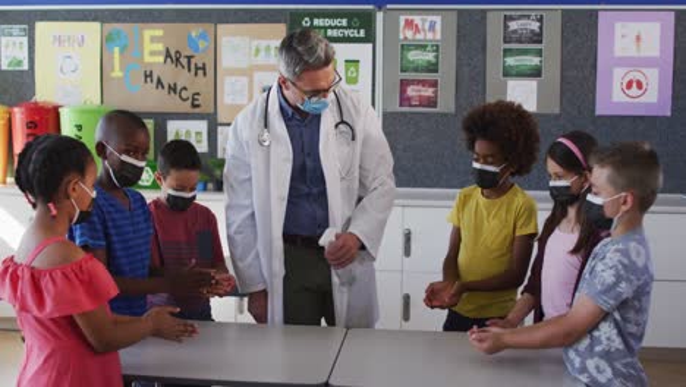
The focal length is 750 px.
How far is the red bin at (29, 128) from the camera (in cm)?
425.8
